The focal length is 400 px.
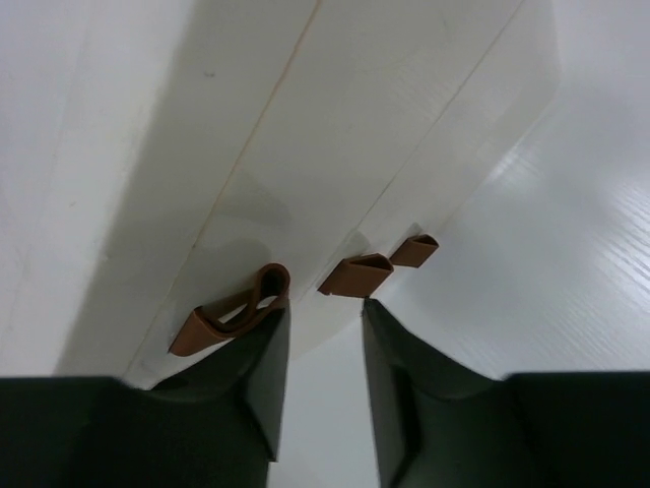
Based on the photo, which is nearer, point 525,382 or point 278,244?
point 525,382

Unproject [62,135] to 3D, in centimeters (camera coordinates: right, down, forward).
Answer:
(-5.3, -2.2, 7.7)

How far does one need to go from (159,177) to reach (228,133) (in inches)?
0.59

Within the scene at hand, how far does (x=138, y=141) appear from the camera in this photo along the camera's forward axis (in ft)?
0.213

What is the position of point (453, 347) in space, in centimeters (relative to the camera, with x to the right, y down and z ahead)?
(8.8, 7.1, 28.9)

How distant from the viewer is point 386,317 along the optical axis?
0.391 ft

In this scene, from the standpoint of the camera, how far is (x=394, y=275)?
30.2cm

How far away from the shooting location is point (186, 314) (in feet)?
0.357

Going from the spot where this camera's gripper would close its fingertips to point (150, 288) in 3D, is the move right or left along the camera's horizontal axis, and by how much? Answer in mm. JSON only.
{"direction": "left", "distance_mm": 39}

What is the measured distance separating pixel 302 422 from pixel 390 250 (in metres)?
0.241

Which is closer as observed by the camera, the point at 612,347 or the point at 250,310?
the point at 250,310

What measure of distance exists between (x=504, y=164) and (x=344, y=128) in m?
0.188

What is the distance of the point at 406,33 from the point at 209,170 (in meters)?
0.056

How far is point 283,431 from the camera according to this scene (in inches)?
15.36

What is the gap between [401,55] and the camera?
97 millimetres

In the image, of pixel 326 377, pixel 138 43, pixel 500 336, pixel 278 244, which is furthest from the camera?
pixel 326 377

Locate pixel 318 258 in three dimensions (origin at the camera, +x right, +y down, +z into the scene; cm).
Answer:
(-0.5, 0.4, 14.7)

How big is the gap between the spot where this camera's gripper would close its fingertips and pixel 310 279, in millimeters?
13

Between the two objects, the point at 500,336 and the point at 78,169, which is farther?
the point at 500,336

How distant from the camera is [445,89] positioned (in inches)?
4.94

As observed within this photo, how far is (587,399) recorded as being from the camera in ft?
0.107

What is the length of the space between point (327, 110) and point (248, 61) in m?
0.027

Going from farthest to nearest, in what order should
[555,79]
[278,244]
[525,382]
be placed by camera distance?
[555,79]
[278,244]
[525,382]

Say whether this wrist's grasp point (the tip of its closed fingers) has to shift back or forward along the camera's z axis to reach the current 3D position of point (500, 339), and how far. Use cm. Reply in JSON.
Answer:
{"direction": "forward", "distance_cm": 12.3}

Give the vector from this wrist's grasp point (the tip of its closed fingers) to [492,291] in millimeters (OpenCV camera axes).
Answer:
(111, 7, 121)

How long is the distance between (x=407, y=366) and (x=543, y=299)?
0.209 metres

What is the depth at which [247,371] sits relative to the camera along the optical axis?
82 millimetres
